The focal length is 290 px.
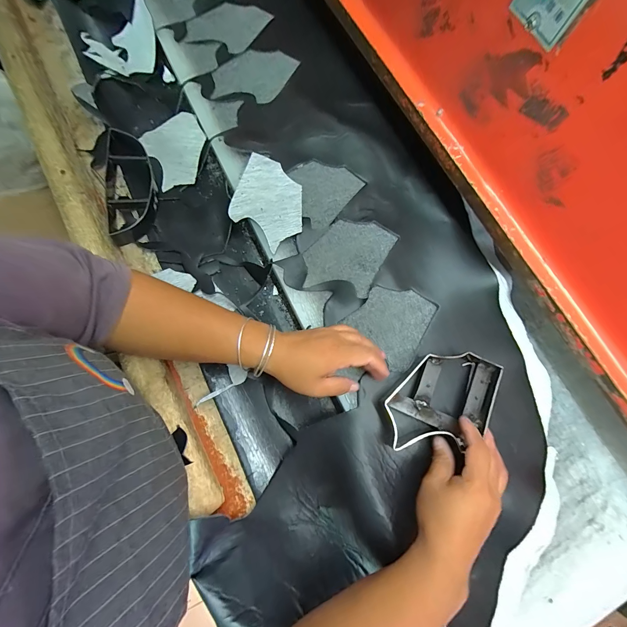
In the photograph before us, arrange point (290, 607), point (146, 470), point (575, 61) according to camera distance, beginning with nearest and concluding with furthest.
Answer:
1. point (146, 470)
2. point (575, 61)
3. point (290, 607)

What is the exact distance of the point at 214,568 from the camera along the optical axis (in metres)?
0.339

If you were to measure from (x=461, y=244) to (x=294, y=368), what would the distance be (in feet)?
0.995

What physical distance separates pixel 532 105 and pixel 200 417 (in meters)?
0.509

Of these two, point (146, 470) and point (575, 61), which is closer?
point (146, 470)

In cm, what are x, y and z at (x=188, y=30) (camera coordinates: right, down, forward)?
(-20.0, -45.2, 47.2)

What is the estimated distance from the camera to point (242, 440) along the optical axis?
0.375 metres

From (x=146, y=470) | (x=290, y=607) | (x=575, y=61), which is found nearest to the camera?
(x=146, y=470)

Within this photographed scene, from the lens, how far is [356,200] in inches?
17.41

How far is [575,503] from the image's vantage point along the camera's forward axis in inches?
14.29

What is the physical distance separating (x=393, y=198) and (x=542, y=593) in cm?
52.6

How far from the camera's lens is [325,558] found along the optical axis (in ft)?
1.159

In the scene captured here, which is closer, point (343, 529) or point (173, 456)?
point (173, 456)

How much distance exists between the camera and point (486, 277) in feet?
1.361

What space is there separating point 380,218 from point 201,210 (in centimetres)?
27.7

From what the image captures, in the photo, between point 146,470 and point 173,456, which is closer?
point 146,470

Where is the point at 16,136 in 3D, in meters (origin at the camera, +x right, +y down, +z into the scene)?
(-1.176, -0.701, 1.169)

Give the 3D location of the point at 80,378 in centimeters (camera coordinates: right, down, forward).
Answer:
(-16.2, 4.5, 20.5)

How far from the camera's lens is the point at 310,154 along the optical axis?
0.452 metres

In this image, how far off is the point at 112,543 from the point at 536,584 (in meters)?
0.449

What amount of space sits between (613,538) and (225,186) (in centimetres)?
70.1

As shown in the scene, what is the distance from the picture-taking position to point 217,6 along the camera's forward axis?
0.491m

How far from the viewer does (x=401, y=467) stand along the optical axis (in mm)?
364
